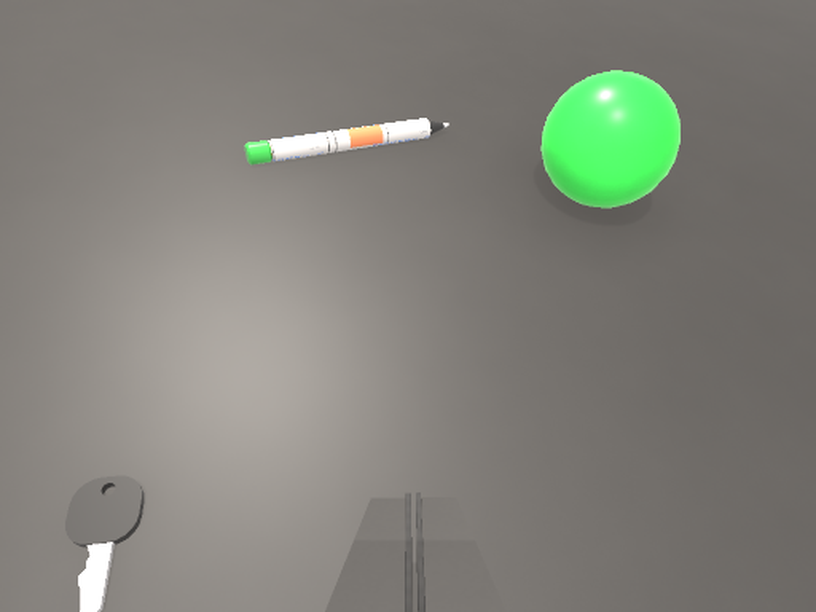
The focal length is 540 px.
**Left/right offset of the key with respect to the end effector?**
9.1 centimeters left, more or less.

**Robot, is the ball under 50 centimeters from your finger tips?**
yes

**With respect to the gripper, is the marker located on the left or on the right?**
It's left for the marker.

